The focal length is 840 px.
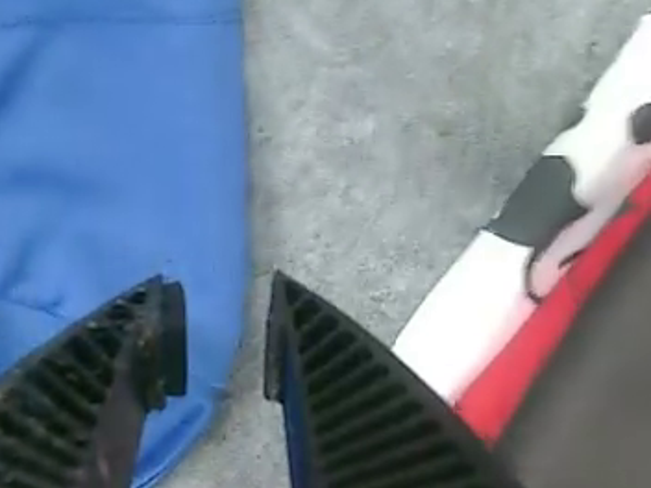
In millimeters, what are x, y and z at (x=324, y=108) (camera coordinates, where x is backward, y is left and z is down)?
(-189, 0, -31)

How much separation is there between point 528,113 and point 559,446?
74 mm

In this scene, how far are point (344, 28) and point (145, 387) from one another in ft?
0.321

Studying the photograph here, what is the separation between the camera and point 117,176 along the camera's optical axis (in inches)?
7.46

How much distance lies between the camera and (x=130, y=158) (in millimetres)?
188

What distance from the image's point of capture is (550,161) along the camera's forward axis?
19.0cm

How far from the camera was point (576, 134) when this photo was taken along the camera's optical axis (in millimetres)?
187

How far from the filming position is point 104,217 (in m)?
0.192

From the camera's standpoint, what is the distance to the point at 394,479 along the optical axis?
3.68 inches

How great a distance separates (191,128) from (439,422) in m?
0.107

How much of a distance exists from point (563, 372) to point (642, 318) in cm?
1.8

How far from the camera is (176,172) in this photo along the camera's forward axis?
19.1 cm

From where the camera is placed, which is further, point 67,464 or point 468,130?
point 468,130

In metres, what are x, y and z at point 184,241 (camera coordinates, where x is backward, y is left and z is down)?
(-0.196, 0.033, -0.001)

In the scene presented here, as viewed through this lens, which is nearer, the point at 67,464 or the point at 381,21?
the point at 67,464

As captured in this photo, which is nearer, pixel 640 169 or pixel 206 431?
pixel 640 169

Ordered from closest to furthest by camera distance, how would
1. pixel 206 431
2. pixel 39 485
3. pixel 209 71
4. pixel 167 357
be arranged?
pixel 39 485 → pixel 167 357 → pixel 209 71 → pixel 206 431

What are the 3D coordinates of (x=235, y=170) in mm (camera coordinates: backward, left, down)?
(-192, 21, -17)

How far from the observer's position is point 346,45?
0.604 feet

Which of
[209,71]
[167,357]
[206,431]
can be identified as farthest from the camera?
[206,431]

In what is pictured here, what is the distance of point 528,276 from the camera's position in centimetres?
19.1

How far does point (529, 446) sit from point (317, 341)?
0.222 feet

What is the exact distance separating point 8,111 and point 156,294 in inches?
3.21
